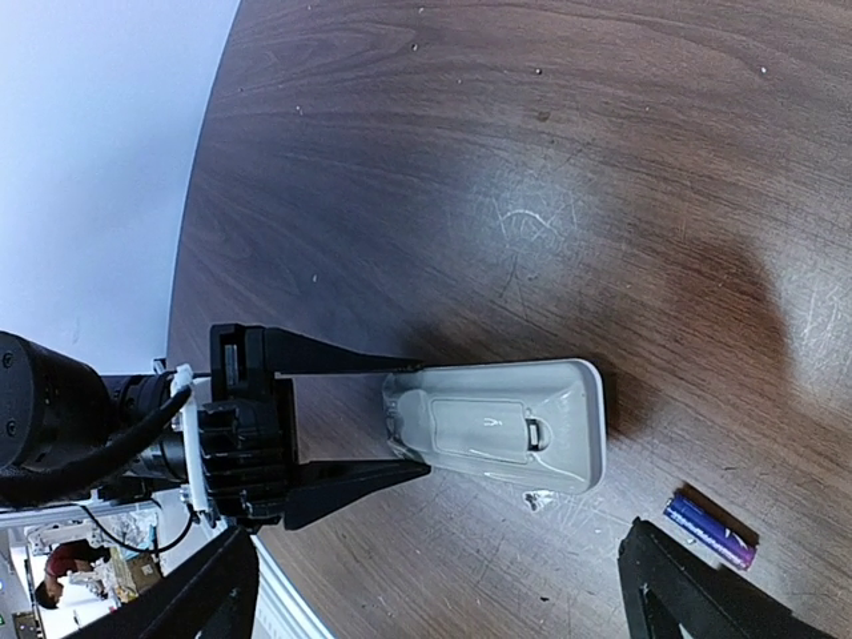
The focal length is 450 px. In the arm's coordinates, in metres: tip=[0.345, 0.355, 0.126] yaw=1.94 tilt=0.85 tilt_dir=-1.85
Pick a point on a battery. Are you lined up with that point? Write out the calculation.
Battery: at (682, 511)
Where the gripper would land if it went straight down: (584, 475)
Offset right in the image ≈ 0.032 m
Offset up in the image ≈ -0.020 m
Image right, in the arm's axes = (cos(yaw), sin(yaw)) = (cos(1.94), sin(1.94)) = (-0.361, 0.933)
Image up, in the arm's axes = (-sin(yaw), cos(yaw)) = (-0.933, -0.361)
Move = offset right × image right + offset up × image up = 0.032 × (-0.361, 0.933) + (-0.020) × (-0.933, -0.361) = (0.007, 0.037) m
New position = tip + move = (0.345, 0.355) + (0.007, 0.037) = (0.352, 0.392) m
Length of the move = √(0.007² + 0.037²) = 0.038 m
Lined up (within 0.02 m)? 0.038 ≥ 0.02, so no
